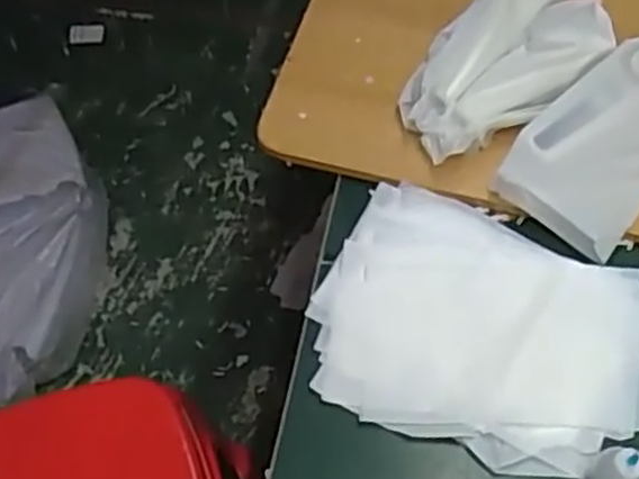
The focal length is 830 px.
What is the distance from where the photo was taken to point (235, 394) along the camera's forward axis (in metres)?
1.372

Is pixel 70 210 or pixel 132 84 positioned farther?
pixel 132 84

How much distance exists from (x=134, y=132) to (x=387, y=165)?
1032 mm

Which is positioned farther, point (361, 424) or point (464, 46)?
point (464, 46)

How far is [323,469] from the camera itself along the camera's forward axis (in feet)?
1.988

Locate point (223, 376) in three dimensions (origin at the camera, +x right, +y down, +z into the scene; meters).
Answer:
(-0.158, 0.227, 1.390)

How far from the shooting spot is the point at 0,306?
4.296ft

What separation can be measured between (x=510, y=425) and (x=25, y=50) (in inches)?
57.57

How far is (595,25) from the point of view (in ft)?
2.309

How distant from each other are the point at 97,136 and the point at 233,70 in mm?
302

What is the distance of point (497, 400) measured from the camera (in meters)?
0.617

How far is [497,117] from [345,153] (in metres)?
0.136

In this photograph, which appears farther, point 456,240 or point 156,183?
point 156,183

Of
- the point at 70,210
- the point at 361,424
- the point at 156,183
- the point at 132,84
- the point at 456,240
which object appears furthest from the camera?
the point at 132,84

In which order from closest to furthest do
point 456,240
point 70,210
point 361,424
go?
point 361,424
point 456,240
point 70,210

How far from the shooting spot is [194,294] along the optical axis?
1.466m

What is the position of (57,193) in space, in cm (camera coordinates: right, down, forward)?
(-41.8, -7.2, 138.5)

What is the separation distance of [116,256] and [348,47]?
831 millimetres

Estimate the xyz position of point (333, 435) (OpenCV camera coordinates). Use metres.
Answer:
(0.011, 0.147, 0.618)

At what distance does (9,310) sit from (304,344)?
2.626 feet

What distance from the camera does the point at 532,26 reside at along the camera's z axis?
711 mm

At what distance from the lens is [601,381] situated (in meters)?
0.616

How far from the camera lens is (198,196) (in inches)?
61.76
